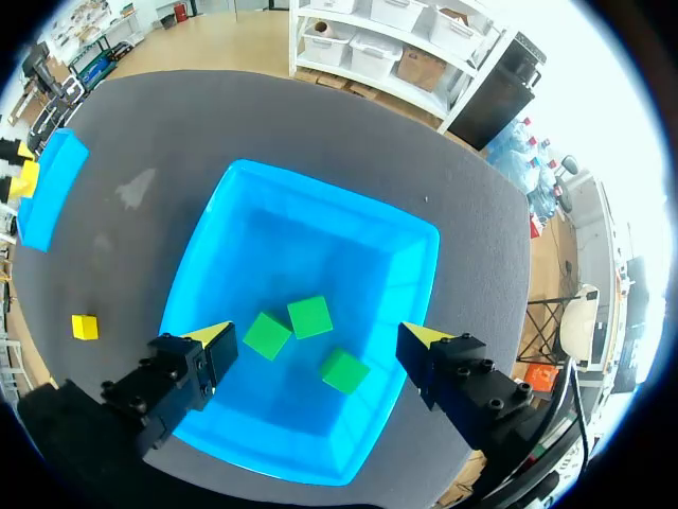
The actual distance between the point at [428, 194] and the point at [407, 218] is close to twelve centimetres.
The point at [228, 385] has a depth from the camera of seventeen centimetres.
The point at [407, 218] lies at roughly fifteen centimetres from the camera.
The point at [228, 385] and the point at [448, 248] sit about twenty-eight centimetres from each other.
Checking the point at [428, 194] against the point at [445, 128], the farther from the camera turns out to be the point at [445, 128].
